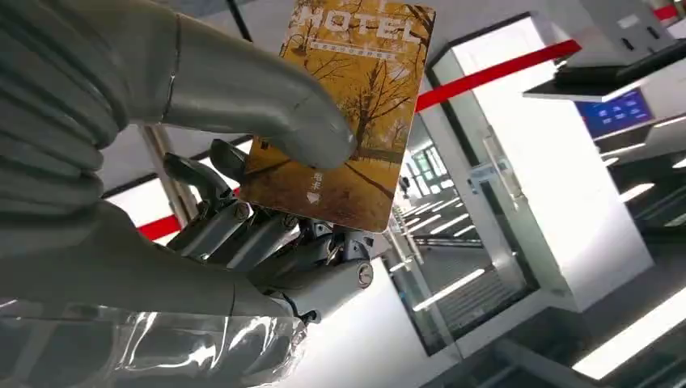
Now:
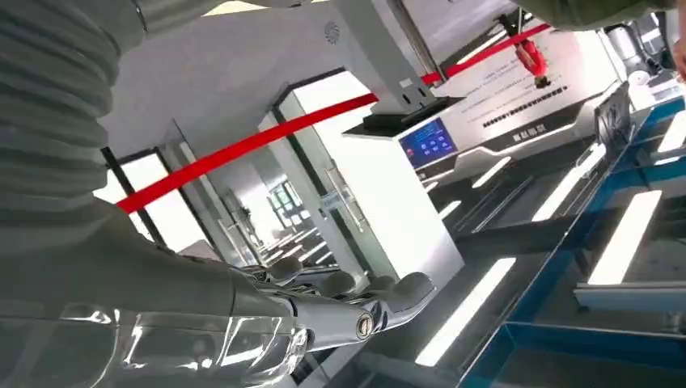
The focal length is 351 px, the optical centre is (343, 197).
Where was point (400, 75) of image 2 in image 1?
[620, 11]
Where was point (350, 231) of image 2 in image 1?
[502, 206]
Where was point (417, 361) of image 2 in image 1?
[576, 367]
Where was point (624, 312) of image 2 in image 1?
out of view
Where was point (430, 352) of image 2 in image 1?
[596, 361]
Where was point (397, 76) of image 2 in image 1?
[616, 13]
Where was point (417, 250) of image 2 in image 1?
[585, 239]
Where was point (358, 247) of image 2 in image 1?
[509, 224]
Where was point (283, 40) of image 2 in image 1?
out of view
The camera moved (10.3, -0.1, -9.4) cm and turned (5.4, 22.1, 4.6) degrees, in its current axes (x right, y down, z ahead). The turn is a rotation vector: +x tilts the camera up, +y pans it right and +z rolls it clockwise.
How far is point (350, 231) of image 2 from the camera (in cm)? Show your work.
Match in image 1: (502, 206)
Lens distortion: small
Corrected for the turn = (502, 206) rotated by (-5.4, -22.1, -4.6) degrees = (359, 231)
Shift in x = 359 − 350 = 9 px, too small to triangulate
Depth by eye ≈ 402.2 cm
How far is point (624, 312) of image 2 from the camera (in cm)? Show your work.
Match in image 1: out of view, so can't triangulate
Depth by eye ≈ 235.1 cm
